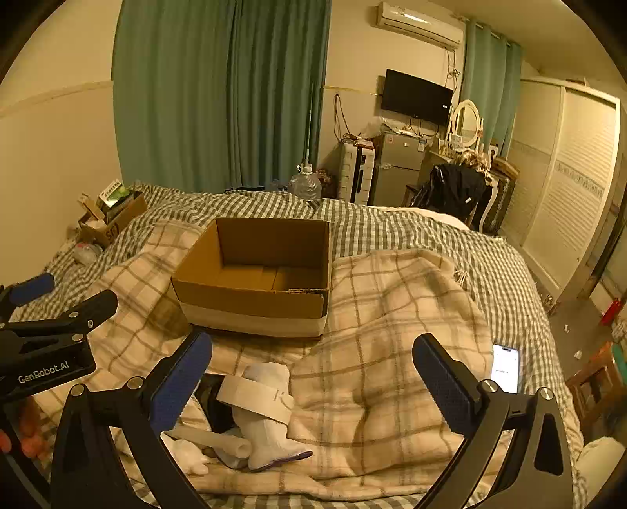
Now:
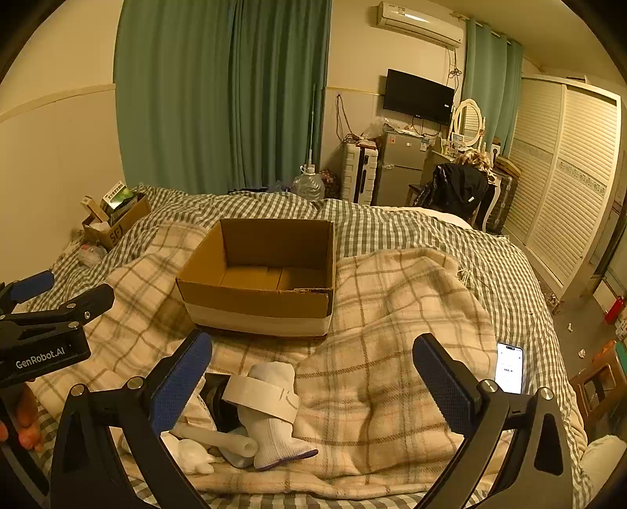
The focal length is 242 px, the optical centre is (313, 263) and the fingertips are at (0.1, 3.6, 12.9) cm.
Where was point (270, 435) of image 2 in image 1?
[265, 436]
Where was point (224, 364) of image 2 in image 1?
[219, 364]
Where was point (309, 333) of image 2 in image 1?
[304, 333]
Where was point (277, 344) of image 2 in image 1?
[272, 344]
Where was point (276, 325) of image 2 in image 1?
[271, 326]
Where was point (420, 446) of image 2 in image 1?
[415, 448]
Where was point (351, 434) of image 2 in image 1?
[346, 435]
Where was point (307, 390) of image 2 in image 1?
[301, 391]
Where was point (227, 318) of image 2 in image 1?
[222, 318]
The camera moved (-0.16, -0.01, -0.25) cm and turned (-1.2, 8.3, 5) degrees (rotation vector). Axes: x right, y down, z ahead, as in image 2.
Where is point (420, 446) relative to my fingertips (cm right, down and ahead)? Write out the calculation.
Same point in image 1: (415, 448)
Lens distortion: too large to triangulate
Depth ≈ 16.8 cm
Right of the camera ≈ 10.5 cm
Down from the camera ≈ 18.0 cm
From the fingertips = (right, down, depth) - fingertips = (10.5, 18.0, 16.8) - (0.1, 3.6, 12.9) = (10.4, 14.4, 3.9) cm
Between the fingers? no
